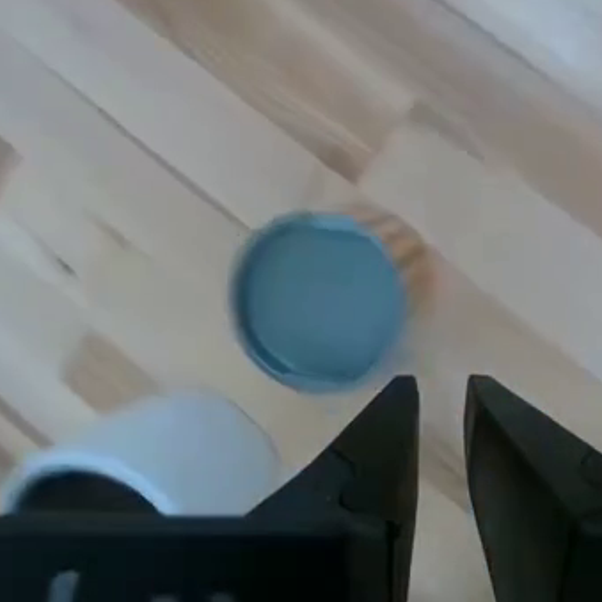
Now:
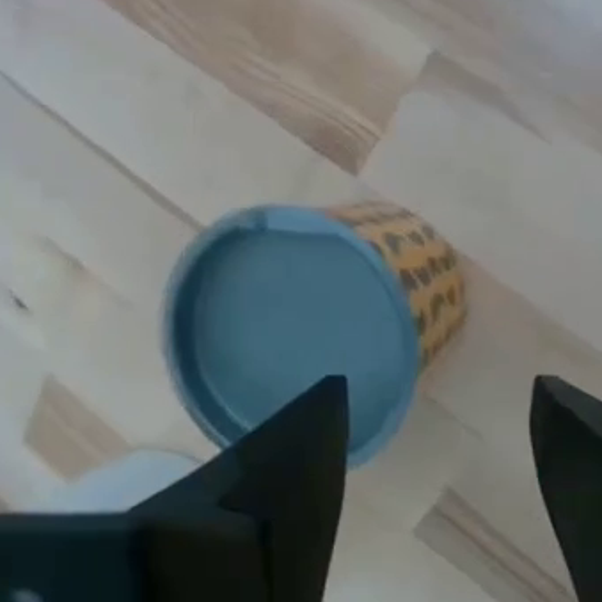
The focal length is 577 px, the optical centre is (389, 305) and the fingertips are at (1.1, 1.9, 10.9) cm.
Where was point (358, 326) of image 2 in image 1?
[368, 296]
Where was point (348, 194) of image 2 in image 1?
[351, 199]
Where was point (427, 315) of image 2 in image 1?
[409, 289]
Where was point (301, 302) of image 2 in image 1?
[330, 278]
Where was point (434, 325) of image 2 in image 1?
[412, 295]
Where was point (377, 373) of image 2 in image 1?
[378, 327]
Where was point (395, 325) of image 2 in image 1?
[393, 297]
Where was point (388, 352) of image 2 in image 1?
[386, 314]
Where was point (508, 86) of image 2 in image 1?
[471, 132]
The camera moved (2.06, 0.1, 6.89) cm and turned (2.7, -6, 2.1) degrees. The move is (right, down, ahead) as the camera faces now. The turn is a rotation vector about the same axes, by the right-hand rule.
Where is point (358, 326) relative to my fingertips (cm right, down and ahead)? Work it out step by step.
Match in image 1: (368, 296)
Lens distortion: small
Without the rotation = (368, 296) rotated by (-2.7, 6, -2.1) degrees = (429, 323)
Shift in x = 429 − 358 = 71 px
Pixels from centre = 429 − 389 = 40 px
Depth = (focal length × move right − pixels from centre × move ahead) ÷ shift = (577 × 2.06 − 40 × 6.89) ÷ 71 = (1188.62 − 275.6) ÷ 71 = 913.02 ÷ 71 = 12.9 cm
Right of the camera = (x − centre x) × depth ÷ focal length = (358 − 389) × 12.9 ÷ 577 = -0.7 cm
Down from the camera = (y − centre y) × depth ÷ focal length = (326 − 305) × 12.9 ÷ 577 = 0.5 cm
Offset = (right, down, depth) − fingertips = (-0.7, 0.5, 12.9) − (1.1, 1.9, 10.9) = (-1.8, -1.4, 2.0) cm
Would the fingertips close on that exact spot? no
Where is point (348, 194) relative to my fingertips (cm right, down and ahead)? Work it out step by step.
Match in image 1: (351, 199)
Lens distortion: small
Without the rotation = (351, 199) rotated by (-2.7, 6, -2.1) degrees = (408, 227)
Shift in x = 408 − 348 = 60 px
Pixels from centre = 408 − 389 = 19 px
Depth = (focal length × move right − pixels from centre × move ahead) ÷ shift = (577 × 2.06 − 19 × 6.89) ÷ 60 = (1188.62 − 130.91) ÷ 60 = 1057.71 ÷ 60 = 17.6 cm
Right of the camera = (x − centre x) × depth ÷ focal length = (348 − 389) × 17.6 ÷ 577 = -1.3 cm
Down from the camera = (y − centre y) × depth ÷ focal length = (194 − 305) × 17.6 ÷ 577 = -3.4 cm
Offset = (right, down, depth) − fingertips = (-1.3, -3.4, 17.6) − (1.1, 1.9, 10.9) = (-2.4, -5.3, 6.7) cm
Would the fingertips close on that exact spot? no
